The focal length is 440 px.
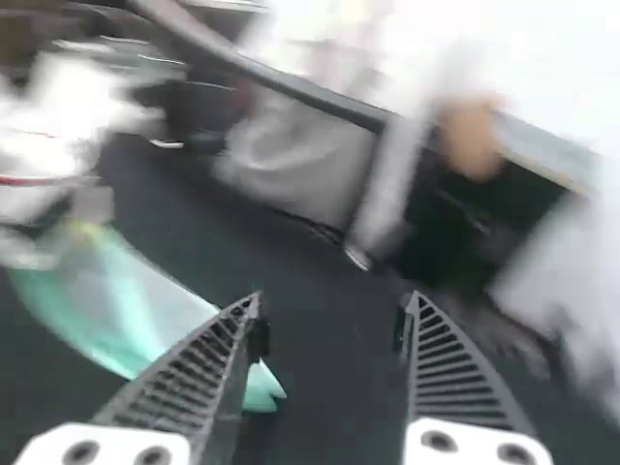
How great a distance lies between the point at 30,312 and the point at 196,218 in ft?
0.667

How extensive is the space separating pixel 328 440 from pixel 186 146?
1.494 feet

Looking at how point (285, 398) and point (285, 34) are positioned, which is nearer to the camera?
point (285, 398)

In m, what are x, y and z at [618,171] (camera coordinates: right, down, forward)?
(0.856, -0.151, 1.197)

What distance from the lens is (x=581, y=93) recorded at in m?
1.242

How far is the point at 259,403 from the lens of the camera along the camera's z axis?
359 millimetres

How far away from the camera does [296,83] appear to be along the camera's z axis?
568 millimetres

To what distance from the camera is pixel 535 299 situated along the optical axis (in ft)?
4.655

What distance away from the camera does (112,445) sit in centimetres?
7.1

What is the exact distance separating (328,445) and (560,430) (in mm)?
241

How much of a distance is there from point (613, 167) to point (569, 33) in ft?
1.248

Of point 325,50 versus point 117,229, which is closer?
point 117,229

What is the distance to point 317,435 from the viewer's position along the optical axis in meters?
0.352

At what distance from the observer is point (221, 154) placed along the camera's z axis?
2.387 feet

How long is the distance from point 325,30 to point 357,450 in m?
0.583

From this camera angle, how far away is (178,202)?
536mm

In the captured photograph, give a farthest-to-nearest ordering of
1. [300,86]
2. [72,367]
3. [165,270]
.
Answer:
[300,86] → [165,270] → [72,367]

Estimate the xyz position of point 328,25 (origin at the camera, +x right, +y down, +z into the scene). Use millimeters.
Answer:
(38, -310, 677)

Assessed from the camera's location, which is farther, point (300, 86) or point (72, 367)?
point (300, 86)

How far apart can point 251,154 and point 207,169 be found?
11.7 centimetres

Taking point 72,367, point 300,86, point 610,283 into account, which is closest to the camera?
point 72,367

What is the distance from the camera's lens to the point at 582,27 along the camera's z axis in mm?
1169

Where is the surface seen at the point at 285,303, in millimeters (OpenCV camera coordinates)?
(-19, 79, 454)
